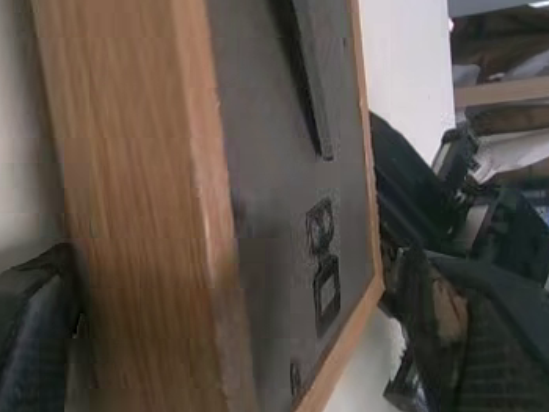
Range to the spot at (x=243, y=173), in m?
roughly 0.099m

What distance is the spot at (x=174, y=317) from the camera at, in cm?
roughly 8.7cm

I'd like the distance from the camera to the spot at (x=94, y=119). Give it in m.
roughly 0.086m

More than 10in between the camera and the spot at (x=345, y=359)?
nope

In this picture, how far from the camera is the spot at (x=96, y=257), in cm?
roughly 9.0cm

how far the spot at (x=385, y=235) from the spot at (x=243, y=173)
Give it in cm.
roughly 13.6cm

